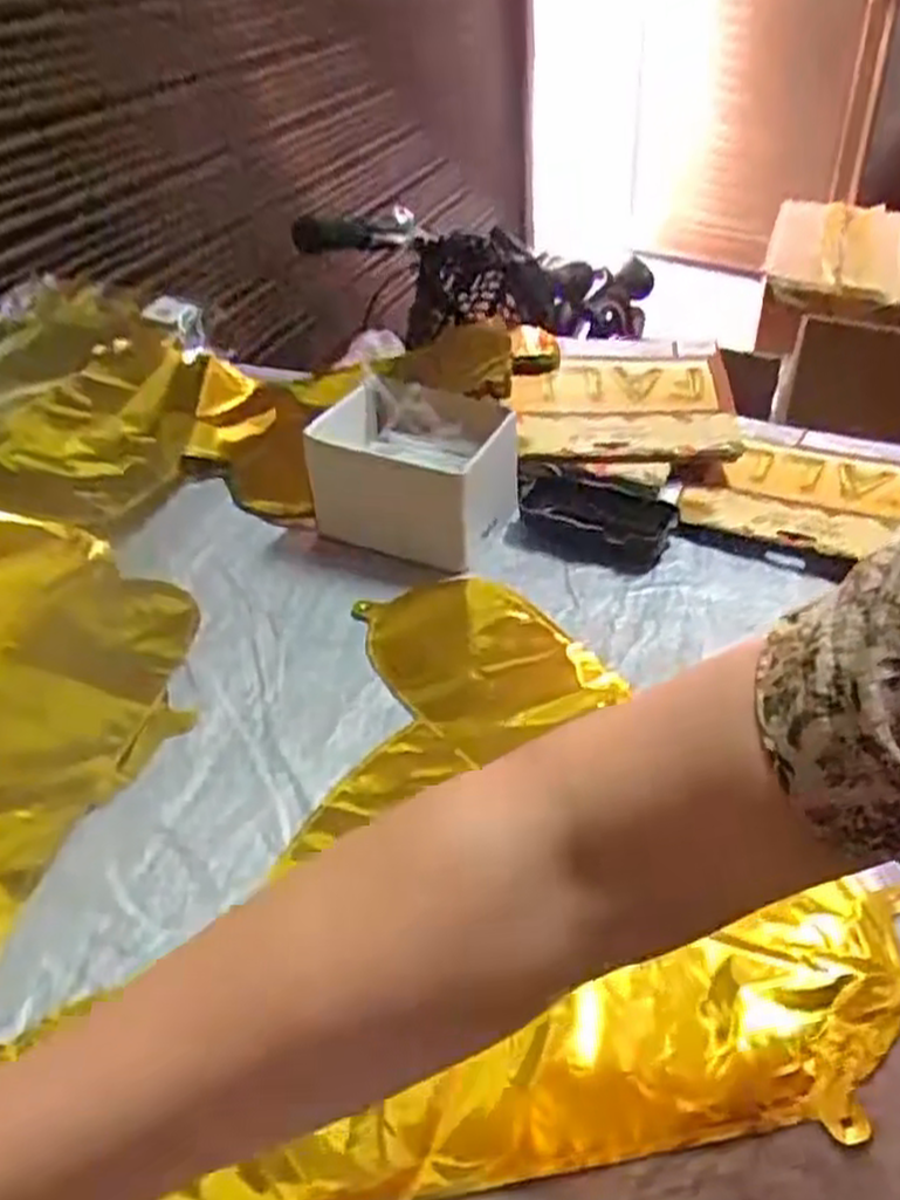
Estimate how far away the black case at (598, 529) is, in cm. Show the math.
Opposite edges: (519, 488), (676, 527)
True size ≈ 11.3 cm
Size in the image = √((676 - 519)² + (527 - 488)²) = 162 px
Focal length ≈ 910 px
Depth = focal length × true size / size in the image = 910 × 11.3 / 162 = 63.5 cm
